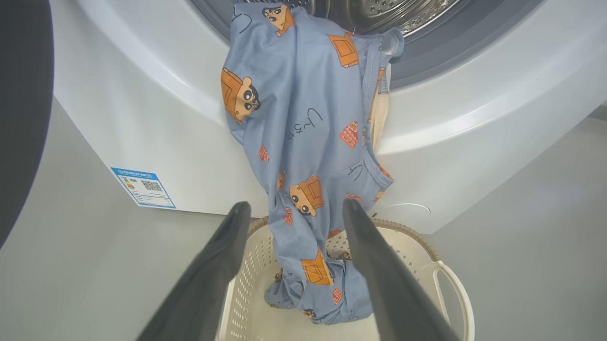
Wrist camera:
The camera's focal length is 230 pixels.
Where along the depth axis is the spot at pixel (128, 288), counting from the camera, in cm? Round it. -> 36 cm
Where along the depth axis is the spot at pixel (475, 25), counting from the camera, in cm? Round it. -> 19 cm
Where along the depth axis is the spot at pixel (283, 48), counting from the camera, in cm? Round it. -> 21 cm
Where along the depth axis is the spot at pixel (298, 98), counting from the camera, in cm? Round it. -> 23 cm
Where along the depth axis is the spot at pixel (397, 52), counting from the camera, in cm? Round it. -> 22 cm
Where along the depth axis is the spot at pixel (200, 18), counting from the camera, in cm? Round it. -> 20 cm
